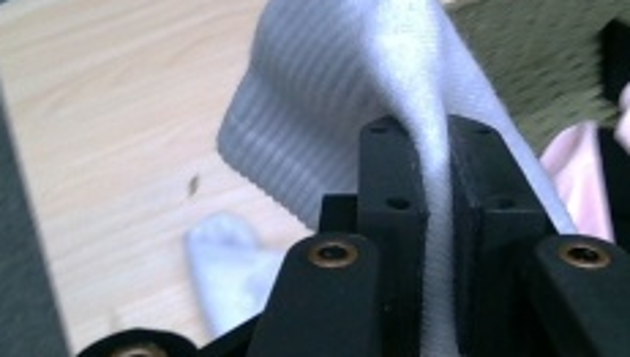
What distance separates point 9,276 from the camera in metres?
1.077

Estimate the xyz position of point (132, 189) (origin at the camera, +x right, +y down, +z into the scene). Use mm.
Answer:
(-132, 8, 452)

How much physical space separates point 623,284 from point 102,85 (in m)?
0.473

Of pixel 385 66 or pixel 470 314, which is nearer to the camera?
pixel 470 314

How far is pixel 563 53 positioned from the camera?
1.527 ft

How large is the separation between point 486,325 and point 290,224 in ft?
1.153

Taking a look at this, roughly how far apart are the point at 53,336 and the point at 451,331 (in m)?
1.066

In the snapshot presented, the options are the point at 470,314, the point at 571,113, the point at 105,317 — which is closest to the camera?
the point at 470,314

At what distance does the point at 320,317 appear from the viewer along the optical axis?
0.065 meters

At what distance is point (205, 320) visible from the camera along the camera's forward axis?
0.410 meters

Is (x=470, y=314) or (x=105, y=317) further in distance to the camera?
(x=105, y=317)

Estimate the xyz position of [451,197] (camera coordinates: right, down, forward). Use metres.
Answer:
(0.023, 0.003, 0.098)

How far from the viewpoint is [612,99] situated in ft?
1.459

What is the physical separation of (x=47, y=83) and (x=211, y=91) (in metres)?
0.128

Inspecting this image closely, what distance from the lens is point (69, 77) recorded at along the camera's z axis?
489mm

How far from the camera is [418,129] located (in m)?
0.104

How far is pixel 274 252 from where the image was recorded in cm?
42.2

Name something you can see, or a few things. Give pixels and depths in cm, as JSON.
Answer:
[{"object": "white sock", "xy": [369, 85], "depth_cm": 12.3}]
